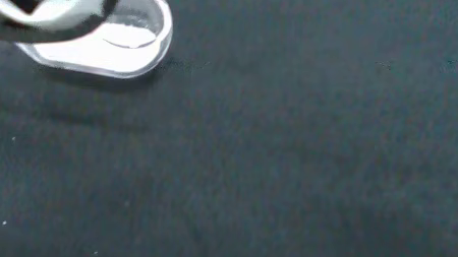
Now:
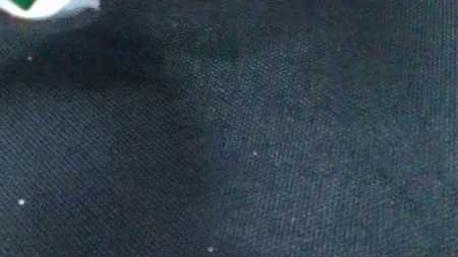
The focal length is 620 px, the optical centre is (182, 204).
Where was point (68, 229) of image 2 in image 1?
[27, 238]
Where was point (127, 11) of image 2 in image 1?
[72, 109]
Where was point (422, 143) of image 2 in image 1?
[213, 201]
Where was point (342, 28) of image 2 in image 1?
[188, 130]
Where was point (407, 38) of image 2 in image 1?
[221, 138]
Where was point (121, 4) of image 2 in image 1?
[69, 104]
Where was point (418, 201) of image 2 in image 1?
[203, 232]
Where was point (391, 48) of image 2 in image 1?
[211, 144]
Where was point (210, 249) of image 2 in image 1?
[97, 252]
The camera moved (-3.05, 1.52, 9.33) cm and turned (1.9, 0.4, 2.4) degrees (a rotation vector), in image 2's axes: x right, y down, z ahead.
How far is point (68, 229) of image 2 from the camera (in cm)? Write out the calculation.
Match in image 1: (27, 238)
Lens distortion: small
Corrected for the turn = (27, 238) rotated by (-1.9, -0.4, -2.4) degrees = (24, 265)
Shift in x = 24 - 68 = -44 px
Pixels from centre = 24 - 182 = -158 px
Depth = (focal length × move right - pixels from centre × move ahead) / shift = (620 × (-3.05) - (-158) × 9.33) / (-44) = (-1891 - (-1474.14)) / (-44) = -416.86 / (-44) = 9.5 cm
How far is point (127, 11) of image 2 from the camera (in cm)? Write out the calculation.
Match in image 1: (72, 109)
Lens distortion: small
Corrected for the turn = (72, 109) rotated by (-1.9, -0.4, -2.4) degrees = (65, 135)
Shift in y = 135 - 11 = 124 px
Pixels from centre = 135 - 204 = -69 px
Depth = (focal length × move down - pixels from centre × move ahead) / shift = (620 × 1.52 - (-69) × 9.33) / 124 = (942.4 - (-643.77)) / 124 = 1586.17 / 124 = 12.8 cm
